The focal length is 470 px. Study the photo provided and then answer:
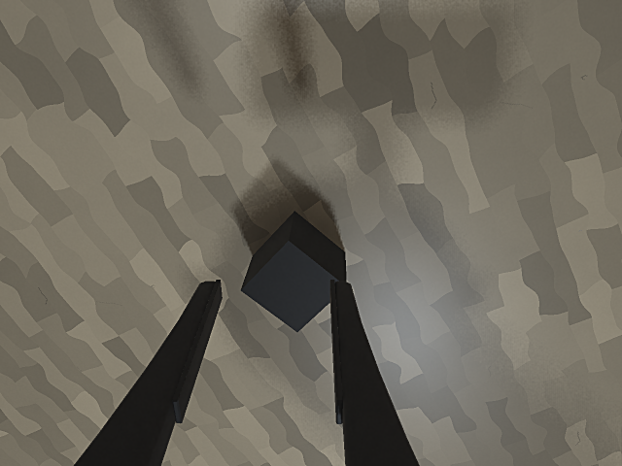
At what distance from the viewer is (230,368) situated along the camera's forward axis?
7.70 inches

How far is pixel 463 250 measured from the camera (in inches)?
6.62

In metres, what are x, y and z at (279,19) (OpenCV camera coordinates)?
(-0.009, -0.063, 0.139)

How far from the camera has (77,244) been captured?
0.174 meters

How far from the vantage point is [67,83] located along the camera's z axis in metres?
0.150

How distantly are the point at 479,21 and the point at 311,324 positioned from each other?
11.9 cm

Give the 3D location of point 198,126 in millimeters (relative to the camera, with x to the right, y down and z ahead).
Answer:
(-37, -35, 154)

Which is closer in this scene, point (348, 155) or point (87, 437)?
point (348, 155)

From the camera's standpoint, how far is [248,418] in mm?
207

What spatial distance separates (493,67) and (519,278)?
7.6 centimetres

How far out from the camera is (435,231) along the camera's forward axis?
6.51 inches

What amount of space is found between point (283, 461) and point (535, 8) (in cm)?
20.5

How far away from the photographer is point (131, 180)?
163mm

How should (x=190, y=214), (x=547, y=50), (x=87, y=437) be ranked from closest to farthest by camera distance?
(x=547, y=50), (x=190, y=214), (x=87, y=437)

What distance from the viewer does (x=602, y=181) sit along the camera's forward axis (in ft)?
0.509

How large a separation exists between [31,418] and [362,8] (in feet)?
0.723

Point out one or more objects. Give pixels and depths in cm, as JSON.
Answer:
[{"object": "cube", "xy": [294, 272], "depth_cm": 14.7}]

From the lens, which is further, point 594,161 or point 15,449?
point 15,449
